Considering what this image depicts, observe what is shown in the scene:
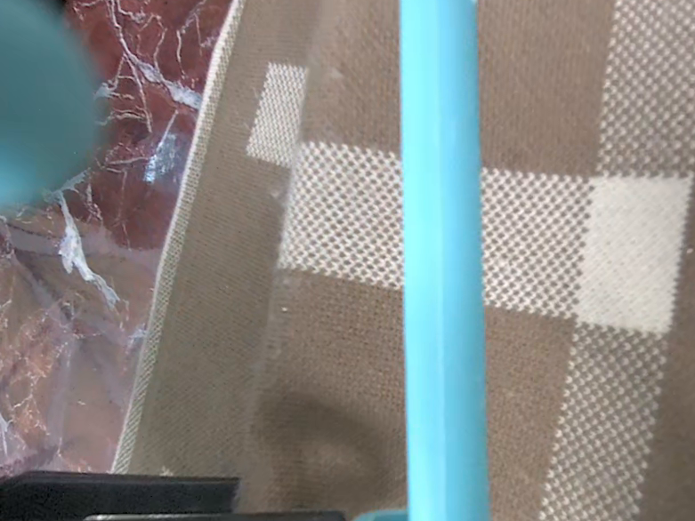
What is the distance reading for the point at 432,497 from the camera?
7.1cm

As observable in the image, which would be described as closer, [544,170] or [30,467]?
[544,170]

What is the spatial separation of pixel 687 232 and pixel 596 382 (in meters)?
0.038

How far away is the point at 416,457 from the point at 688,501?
8.4cm

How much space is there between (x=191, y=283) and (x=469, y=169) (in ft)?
0.589

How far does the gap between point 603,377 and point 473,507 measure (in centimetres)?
7.8

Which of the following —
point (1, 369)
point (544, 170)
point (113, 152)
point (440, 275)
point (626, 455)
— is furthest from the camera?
point (1, 369)

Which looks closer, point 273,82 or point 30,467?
point 273,82

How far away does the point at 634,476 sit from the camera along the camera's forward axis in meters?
0.125

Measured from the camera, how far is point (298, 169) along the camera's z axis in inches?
8.30

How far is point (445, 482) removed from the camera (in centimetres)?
7.1

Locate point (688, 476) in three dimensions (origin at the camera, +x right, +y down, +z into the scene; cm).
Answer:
(7.6, 4.4, 11.8)

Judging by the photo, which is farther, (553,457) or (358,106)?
(358,106)

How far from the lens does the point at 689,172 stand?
12.7 cm

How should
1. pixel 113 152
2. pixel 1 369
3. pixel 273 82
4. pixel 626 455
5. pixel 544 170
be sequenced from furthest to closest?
pixel 1 369 → pixel 113 152 → pixel 273 82 → pixel 544 170 → pixel 626 455

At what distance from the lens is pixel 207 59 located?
31.0cm

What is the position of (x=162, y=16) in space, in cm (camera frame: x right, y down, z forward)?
(-8.7, -11.0, 34.0)

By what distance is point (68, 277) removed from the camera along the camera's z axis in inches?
14.57

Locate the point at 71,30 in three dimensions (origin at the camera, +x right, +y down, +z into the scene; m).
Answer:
(-0.152, -0.118, 0.399)

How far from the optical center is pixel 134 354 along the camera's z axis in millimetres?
320

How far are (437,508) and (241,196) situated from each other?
174 millimetres

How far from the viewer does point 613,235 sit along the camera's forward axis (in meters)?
0.137

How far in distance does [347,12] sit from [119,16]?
0.668ft
